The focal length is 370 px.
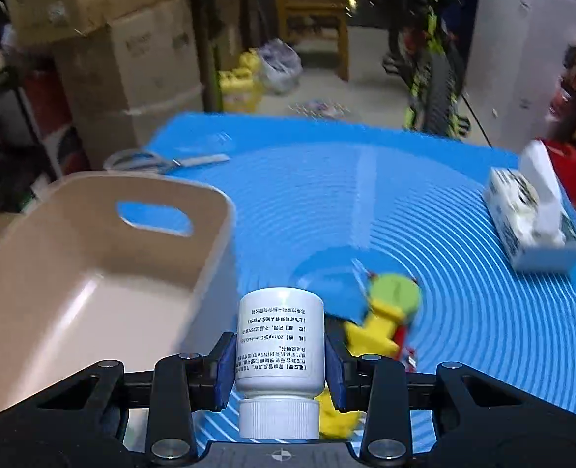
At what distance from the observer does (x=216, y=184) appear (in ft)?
1.585

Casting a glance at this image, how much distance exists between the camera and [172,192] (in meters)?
0.297

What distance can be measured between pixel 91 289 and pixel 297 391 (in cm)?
32.8

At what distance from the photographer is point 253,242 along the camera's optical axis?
1.326 feet

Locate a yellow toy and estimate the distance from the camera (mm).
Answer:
[375, 336], 267 mm

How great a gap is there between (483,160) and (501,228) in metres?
0.185

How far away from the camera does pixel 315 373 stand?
0.376 feet

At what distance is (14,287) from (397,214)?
0.426 metres

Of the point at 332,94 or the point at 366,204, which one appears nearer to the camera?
the point at 366,204

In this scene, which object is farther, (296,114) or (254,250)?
(296,114)

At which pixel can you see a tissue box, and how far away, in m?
(530, 227), 0.344 m

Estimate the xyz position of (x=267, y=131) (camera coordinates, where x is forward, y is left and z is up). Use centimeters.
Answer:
(58.0, 3.4, 16.7)

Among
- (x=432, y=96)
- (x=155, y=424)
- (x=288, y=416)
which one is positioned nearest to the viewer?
(x=155, y=424)

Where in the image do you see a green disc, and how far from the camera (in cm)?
(394, 294), 30.8 cm

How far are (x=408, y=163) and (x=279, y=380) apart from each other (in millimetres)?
461

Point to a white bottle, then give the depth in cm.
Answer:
(280, 343), 11.6 cm

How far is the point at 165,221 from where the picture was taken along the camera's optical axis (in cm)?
43.4

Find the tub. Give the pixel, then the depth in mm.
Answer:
[87, 257], 355 mm

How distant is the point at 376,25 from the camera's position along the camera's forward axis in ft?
8.830

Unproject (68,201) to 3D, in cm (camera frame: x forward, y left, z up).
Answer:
(31.3, 21.4, 3.5)

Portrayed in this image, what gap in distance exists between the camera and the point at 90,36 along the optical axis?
73.5 cm

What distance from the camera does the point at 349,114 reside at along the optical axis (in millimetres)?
1561
